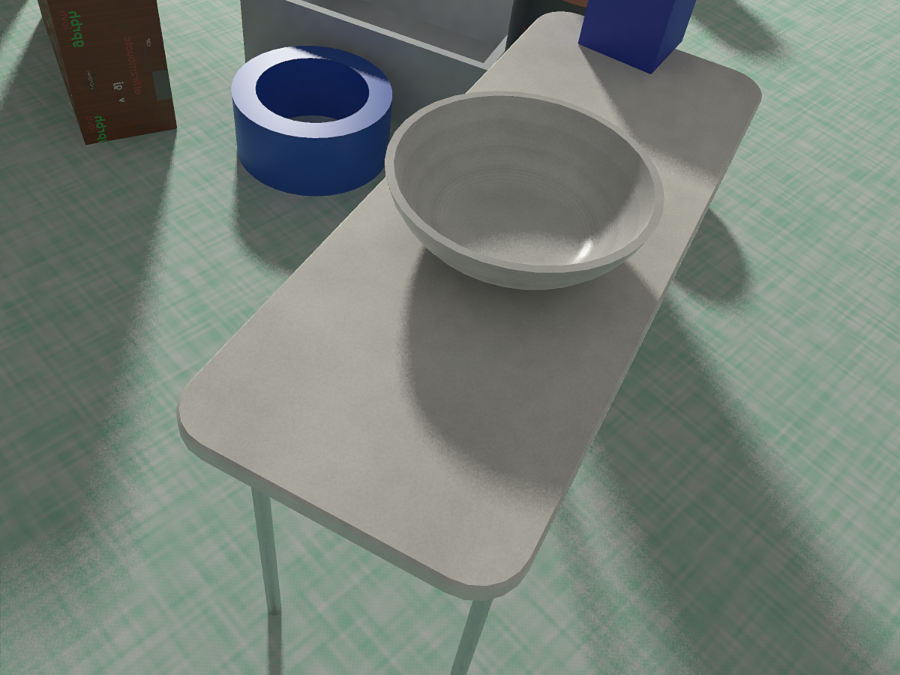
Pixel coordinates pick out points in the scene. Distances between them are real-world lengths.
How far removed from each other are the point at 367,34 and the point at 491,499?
451 millimetres

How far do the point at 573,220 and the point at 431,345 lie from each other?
3.09 inches

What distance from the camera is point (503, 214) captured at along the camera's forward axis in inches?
12.03

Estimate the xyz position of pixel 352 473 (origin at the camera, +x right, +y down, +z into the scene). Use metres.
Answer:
(-0.027, 0.038, 0.235)

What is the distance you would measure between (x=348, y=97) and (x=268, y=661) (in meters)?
0.397

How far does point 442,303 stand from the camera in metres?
0.280

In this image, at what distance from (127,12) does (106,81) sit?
0.050 m

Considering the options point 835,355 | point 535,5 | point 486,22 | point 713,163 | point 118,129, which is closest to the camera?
point 713,163

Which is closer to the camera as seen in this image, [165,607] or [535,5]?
[165,607]

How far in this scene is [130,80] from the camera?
0.563m

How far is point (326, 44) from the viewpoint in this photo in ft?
2.029

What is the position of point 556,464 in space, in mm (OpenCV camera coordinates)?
(30, 36, 244)

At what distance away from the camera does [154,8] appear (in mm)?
535

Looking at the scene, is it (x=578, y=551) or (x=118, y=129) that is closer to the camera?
(x=578, y=551)

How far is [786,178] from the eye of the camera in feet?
2.122

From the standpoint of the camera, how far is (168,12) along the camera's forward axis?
2.307 feet

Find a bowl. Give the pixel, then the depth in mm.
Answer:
(523, 188), 316 mm

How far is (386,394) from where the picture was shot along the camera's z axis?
25.3cm
